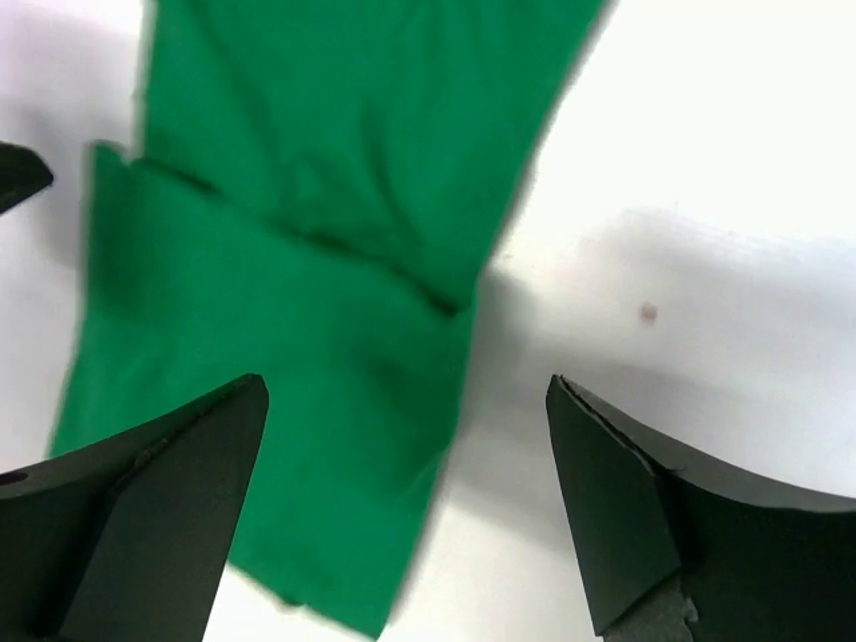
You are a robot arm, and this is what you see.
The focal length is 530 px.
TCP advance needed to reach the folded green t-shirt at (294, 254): 0.09 m.
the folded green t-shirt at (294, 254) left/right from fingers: 0.05 m to the left.
